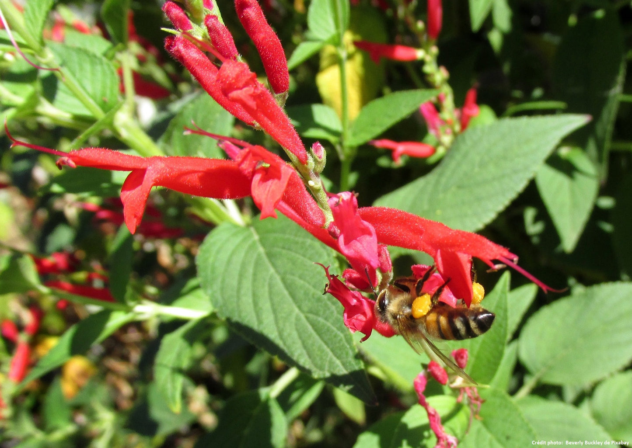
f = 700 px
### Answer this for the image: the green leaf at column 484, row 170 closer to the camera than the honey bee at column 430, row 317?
No.

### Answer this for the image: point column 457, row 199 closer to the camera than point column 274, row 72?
No.

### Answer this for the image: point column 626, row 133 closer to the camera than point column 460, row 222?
No.

